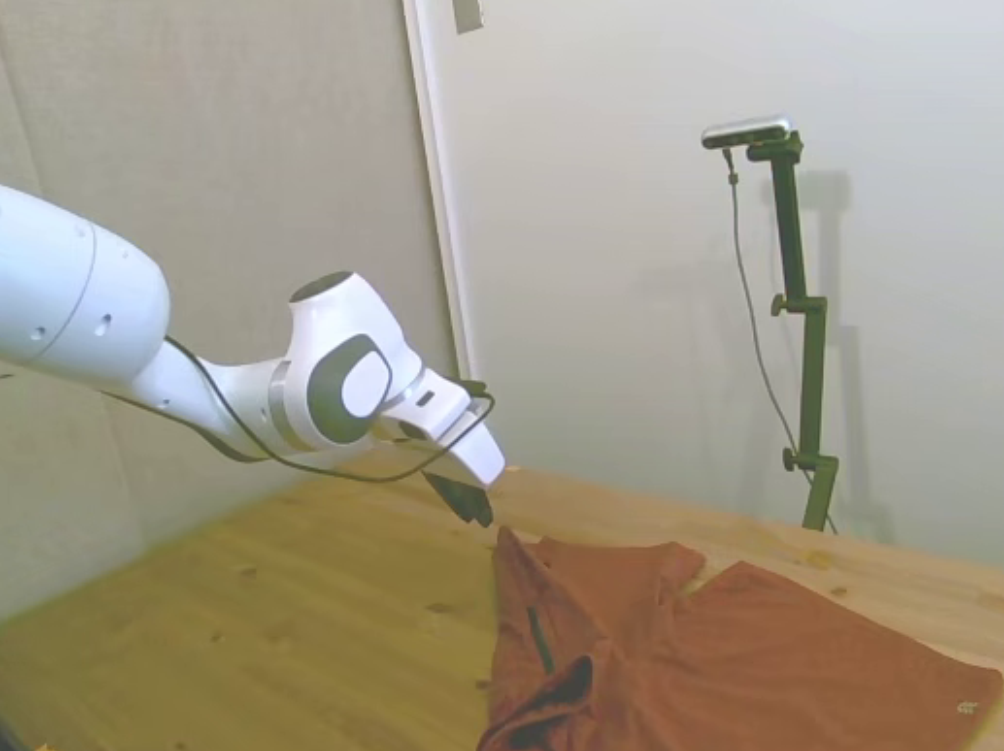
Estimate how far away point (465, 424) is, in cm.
78.8
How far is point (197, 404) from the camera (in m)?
0.708
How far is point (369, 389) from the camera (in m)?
0.720
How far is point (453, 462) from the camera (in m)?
0.812
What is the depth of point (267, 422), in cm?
71.4
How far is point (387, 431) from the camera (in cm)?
80.8
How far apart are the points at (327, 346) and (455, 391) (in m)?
0.144
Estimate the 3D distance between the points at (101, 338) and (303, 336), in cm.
21.6
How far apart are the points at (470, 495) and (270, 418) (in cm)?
26.6
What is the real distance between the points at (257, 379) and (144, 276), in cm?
20.1
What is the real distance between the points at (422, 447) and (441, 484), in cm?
7.4
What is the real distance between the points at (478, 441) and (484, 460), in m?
0.021
